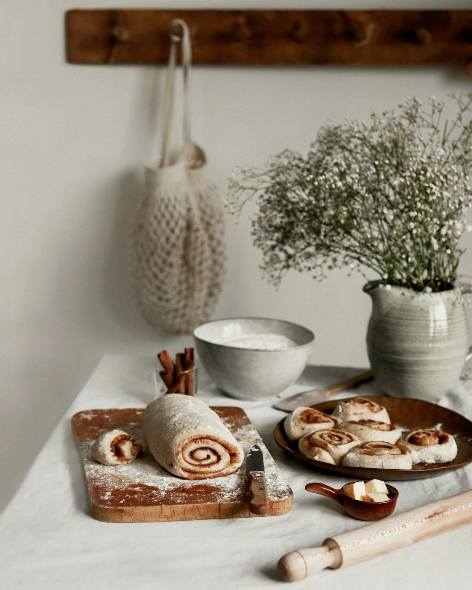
What's the range from the camera to the brown wooden scoop?
A) 55.5 cm
B) 108.4 cm
-> B)
What's the as-the-crow-flies distance from the white ceramic bowl at x=252, y=361 to the small cinnamon roll slice at x=378, y=456?
A) 15.5 cm
B) 8.0 cm
C) 30.0 cm
D) 4.1 cm
-> C)
Of the white ceramic bowl and the small cinnamon roll slice at x=378, y=456, which is a longer way from the camera?
A) the small cinnamon roll slice
B) the white ceramic bowl
-> B)
How long is the white mesh tote bag, as best you can tell?
A) 142.9 cm
B) 92.1 cm
C) 59.3 cm
D) 221.9 cm
-> C)
The small cinnamon roll slice at x=378, y=456 length?
A) 7.7 cm
B) 4.3 cm
-> A)
Guess the length of the brown wooden scoop.
A) 14.8 cm
B) 10.2 cm
C) 7.0 cm
-> B)
